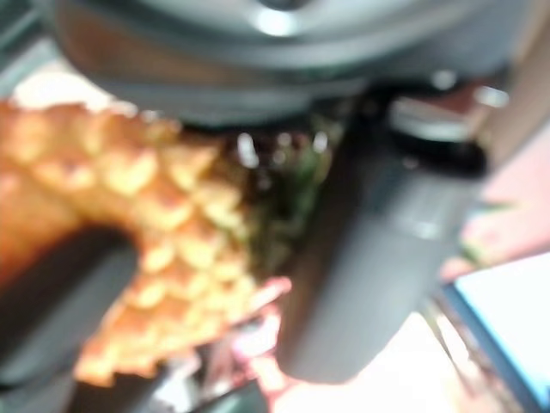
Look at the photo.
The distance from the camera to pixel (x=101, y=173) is 8.8 centimetres.
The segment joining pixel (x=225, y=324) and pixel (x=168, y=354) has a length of 3.1 centimetres.
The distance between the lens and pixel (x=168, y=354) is 12.6 centimetres.
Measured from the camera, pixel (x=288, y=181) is 11.7 centimetres away.
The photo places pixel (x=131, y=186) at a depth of 9.2 centimetres.
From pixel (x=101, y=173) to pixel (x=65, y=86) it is 24.2 centimetres.
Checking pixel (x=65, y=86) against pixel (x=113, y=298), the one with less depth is pixel (x=113, y=298).
